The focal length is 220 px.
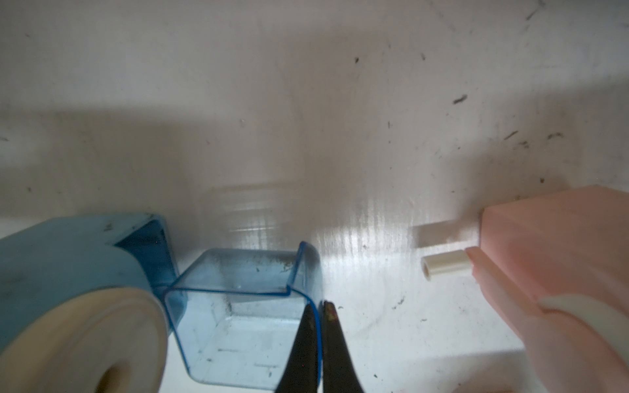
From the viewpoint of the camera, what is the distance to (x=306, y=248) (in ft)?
0.381

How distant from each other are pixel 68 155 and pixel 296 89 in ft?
0.346

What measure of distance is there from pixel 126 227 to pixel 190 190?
1.08 inches

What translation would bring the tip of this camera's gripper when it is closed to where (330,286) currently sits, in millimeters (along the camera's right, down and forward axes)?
(8, -1, 31)

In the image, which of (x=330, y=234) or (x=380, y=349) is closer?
(x=330, y=234)

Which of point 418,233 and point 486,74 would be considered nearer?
point 486,74

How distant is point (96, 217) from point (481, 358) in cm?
23.1

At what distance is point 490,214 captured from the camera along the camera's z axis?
0.350 ft

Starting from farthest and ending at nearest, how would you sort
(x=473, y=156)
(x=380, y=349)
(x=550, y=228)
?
1. (x=380, y=349)
2. (x=473, y=156)
3. (x=550, y=228)

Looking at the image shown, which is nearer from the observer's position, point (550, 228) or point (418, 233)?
point (550, 228)

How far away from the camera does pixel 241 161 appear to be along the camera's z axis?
4.07 inches

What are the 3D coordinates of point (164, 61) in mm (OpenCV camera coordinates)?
(-62, -51, 90)

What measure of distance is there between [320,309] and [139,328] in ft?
0.223

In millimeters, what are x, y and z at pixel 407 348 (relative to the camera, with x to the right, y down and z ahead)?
(58, 92, 141)

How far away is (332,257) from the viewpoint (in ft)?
0.398

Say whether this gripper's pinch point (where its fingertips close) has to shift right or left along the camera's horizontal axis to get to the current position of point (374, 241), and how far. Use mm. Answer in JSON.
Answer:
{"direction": "right", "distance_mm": 31}

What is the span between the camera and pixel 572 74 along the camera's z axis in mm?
99

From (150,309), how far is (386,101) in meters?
0.118

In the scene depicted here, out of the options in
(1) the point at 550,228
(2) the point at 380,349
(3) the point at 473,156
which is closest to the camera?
(1) the point at 550,228

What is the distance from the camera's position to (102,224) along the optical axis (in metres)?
0.091

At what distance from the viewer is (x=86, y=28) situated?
0.085 m

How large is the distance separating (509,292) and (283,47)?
130mm

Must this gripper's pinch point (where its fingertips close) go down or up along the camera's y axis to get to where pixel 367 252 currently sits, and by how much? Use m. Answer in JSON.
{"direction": "up", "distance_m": 0.021}

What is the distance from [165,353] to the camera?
0.082 meters

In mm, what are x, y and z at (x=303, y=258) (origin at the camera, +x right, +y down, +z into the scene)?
(-6, 30, 110)

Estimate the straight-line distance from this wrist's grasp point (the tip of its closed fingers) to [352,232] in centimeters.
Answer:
4.3

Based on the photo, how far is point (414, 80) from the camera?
9.6 cm
